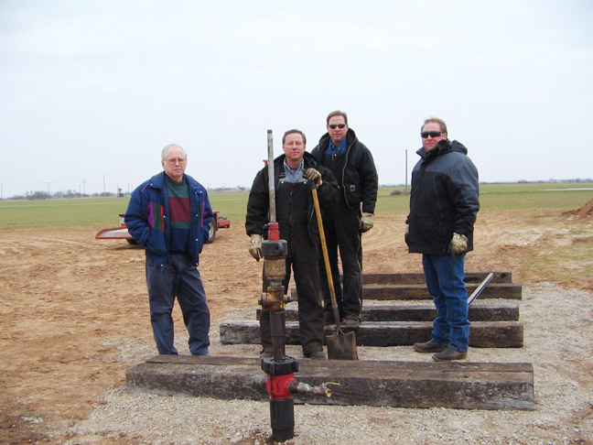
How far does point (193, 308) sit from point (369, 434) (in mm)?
2088

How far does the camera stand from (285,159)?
4.98m

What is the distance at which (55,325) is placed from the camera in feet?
22.8

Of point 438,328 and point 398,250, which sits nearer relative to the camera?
point 438,328

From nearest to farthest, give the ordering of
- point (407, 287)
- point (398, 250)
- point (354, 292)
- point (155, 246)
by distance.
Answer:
1. point (155, 246)
2. point (354, 292)
3. point (407, 287)
4. point (398, 250)

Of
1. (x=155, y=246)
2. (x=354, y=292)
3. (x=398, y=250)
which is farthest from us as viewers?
(x=398, y=250)

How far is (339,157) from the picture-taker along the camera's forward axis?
5.51 metres

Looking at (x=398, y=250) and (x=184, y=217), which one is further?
(x=398, y=250)

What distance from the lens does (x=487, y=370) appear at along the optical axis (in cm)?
398

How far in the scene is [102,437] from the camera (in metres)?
3.65

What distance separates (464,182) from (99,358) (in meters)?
3.67

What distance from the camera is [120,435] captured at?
12.0 ft

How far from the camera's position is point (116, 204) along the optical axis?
6028 cm

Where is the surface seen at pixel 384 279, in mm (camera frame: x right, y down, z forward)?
(1234, 799, 8203)

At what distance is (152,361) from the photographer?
459 centimetres

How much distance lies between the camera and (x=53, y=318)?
738 cm

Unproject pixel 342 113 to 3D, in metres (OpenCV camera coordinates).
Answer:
(0.43, -1.00, 5.43)

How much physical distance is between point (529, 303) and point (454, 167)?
338 centimetres

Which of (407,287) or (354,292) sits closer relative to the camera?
(354,292)

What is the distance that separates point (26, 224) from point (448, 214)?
2695 cm

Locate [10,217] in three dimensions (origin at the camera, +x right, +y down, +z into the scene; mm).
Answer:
(-17778, -313, 36500)

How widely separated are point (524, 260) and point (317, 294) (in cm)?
757

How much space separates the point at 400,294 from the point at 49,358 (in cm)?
418
